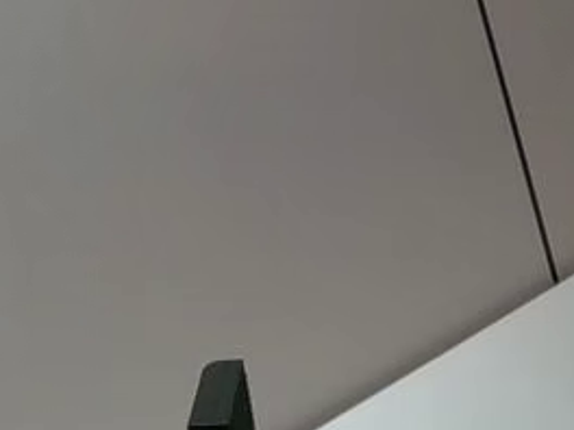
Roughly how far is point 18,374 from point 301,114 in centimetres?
20.6

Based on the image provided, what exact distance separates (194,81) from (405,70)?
132mm

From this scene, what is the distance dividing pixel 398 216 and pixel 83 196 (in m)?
0.193

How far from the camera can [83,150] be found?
469 millimetres

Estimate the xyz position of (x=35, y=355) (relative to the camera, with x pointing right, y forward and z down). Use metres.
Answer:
(-0.132, 0.491, 0.072)

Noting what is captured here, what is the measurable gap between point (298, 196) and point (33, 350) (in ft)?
0.542

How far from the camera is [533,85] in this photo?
558 millimetres

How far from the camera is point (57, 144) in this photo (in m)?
0.463

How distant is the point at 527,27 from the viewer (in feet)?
1.786

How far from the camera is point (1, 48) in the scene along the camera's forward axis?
0.440m

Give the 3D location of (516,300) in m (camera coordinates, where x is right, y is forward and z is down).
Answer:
(0.161, 0.600, 0.060)

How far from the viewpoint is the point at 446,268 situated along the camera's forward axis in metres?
0.572

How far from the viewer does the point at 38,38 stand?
0.444 m

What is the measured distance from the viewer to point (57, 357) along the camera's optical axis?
495 millimetres

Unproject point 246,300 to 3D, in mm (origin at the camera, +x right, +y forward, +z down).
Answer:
(-22, 527, 49)

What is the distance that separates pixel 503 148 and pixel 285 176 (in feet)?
0.506

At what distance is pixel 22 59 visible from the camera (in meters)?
0.445

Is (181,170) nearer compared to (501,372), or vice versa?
(181,170)

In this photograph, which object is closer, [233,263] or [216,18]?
[216,18]

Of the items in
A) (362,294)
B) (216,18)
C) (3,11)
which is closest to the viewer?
(3,11)

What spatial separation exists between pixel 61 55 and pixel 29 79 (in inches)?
0.78

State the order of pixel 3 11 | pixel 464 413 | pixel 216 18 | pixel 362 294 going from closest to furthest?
pixel 3 11
pixel 216 18
pixel 464 413
pixel 362 294
